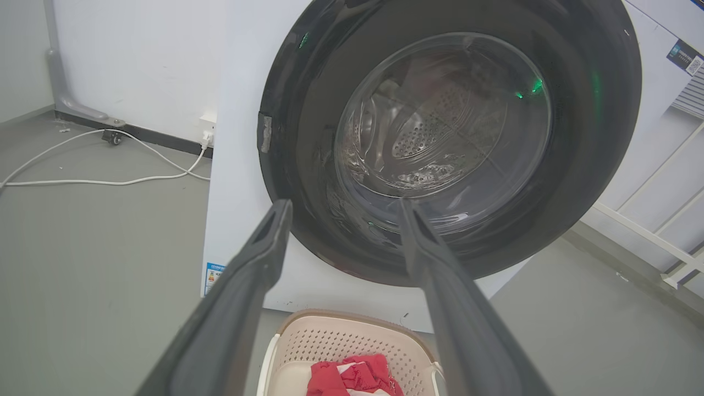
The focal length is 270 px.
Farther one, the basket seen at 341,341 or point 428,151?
the basket seen at 341,341
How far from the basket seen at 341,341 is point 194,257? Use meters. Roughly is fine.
about 0.43 m
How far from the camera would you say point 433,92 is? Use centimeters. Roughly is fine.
about 38 cm
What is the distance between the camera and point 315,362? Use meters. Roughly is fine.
about 0.55 m
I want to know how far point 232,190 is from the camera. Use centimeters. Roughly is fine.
about 42 cm
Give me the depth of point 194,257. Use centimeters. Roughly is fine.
about 68 cm
